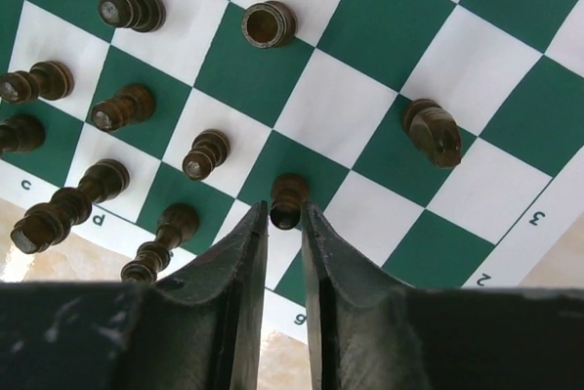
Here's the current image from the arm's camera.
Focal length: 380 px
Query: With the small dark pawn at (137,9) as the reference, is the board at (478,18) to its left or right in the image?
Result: Right.
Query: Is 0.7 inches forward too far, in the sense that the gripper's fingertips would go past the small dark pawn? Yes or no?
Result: No.
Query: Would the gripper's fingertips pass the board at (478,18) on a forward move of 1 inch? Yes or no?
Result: No.
